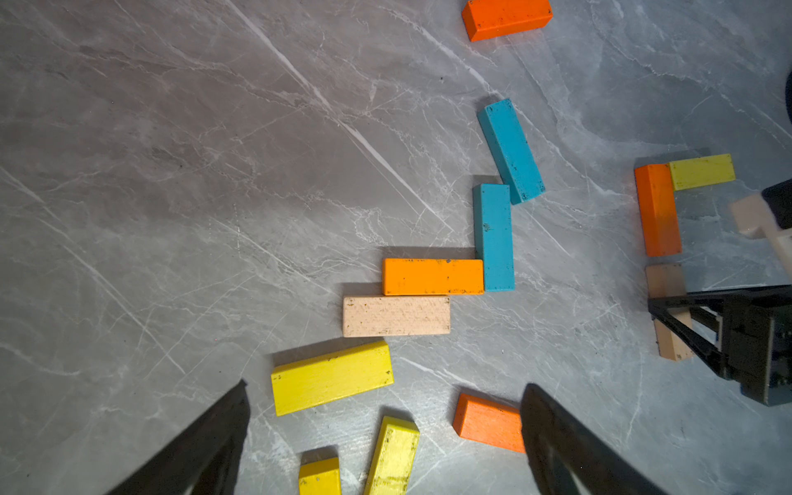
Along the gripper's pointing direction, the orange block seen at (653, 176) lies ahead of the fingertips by 22.1 centimeters.
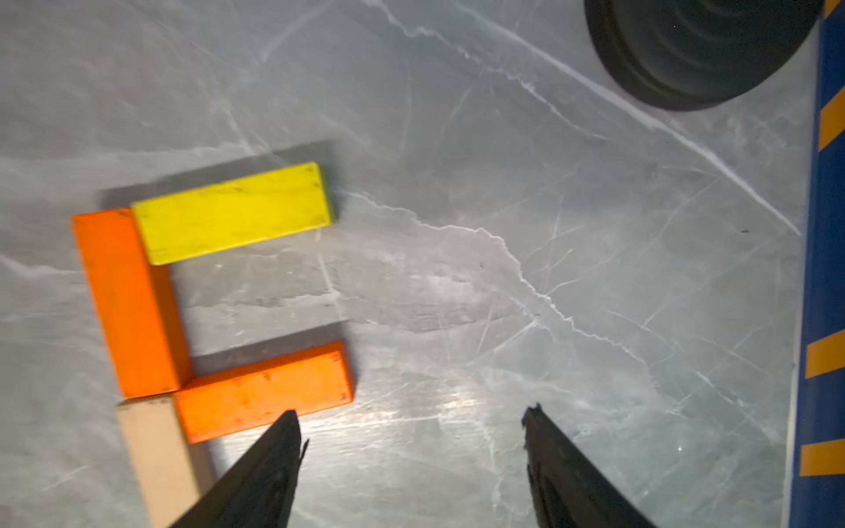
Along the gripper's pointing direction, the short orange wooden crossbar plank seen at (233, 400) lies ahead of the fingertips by 4.7 centimeters.
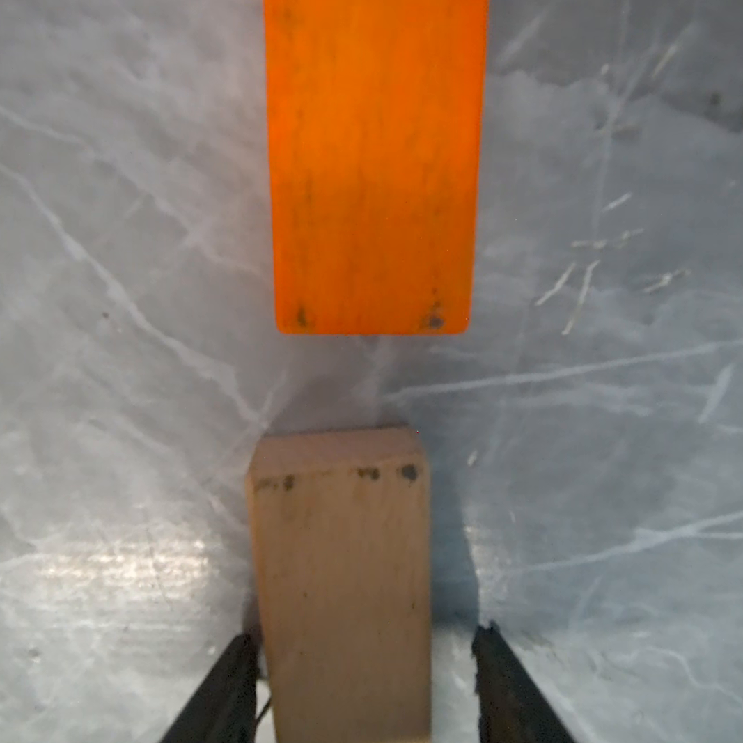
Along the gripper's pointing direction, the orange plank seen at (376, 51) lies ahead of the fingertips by 1.0 centimeters.
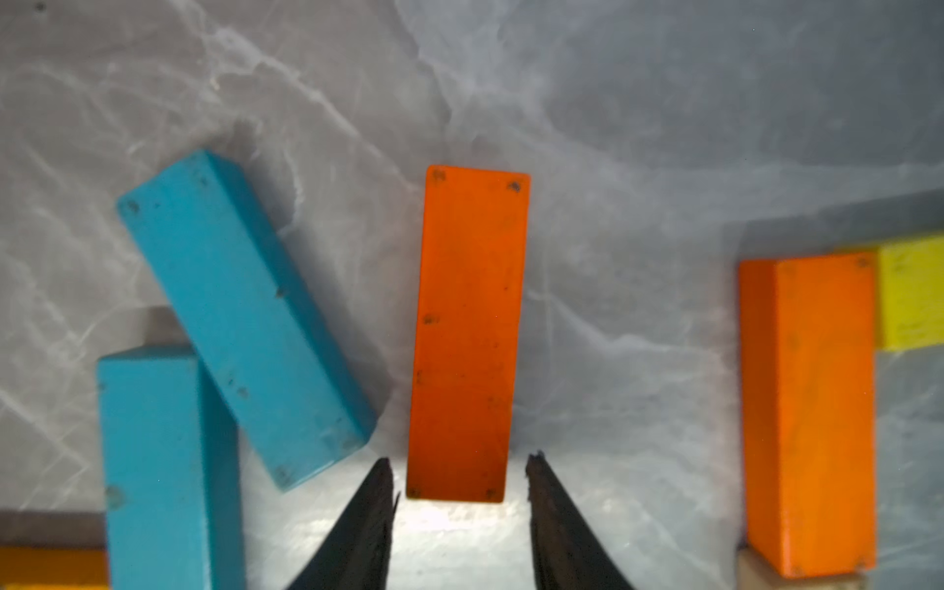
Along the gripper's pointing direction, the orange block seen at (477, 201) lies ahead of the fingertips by 2.3 centimeters.
